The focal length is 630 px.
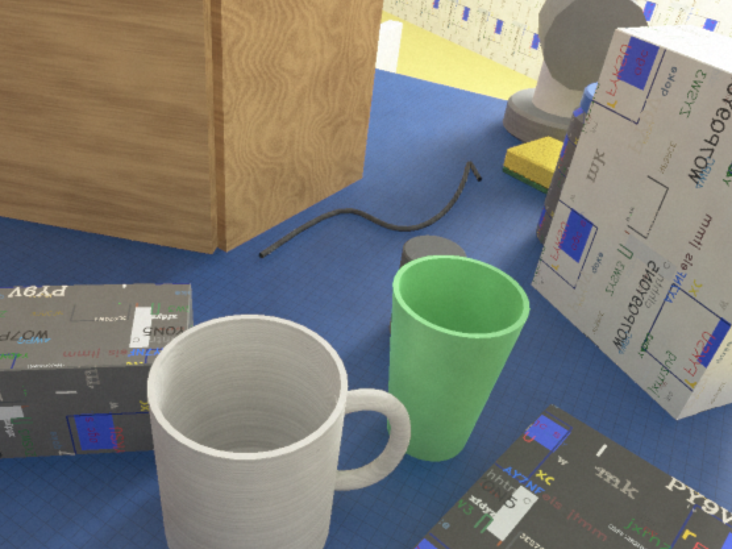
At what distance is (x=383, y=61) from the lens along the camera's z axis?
8.946 ft

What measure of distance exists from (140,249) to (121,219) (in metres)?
0.029

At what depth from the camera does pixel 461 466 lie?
0.383 meters

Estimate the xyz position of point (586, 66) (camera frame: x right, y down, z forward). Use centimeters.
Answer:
(24.0, -22.9, 72.5)

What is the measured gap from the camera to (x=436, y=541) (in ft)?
1.072

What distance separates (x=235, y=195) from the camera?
1.682 ft

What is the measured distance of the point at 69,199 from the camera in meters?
0.515

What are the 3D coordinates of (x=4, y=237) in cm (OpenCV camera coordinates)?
(-30.9, -3.2, 51.6)

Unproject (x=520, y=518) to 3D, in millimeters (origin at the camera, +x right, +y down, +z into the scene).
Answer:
(81, 129, 345)

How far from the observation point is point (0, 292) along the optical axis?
1.160ft

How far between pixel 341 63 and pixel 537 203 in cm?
25.0

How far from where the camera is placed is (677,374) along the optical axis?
429 mm

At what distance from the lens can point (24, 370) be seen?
30.9cm

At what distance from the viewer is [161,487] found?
288 mm
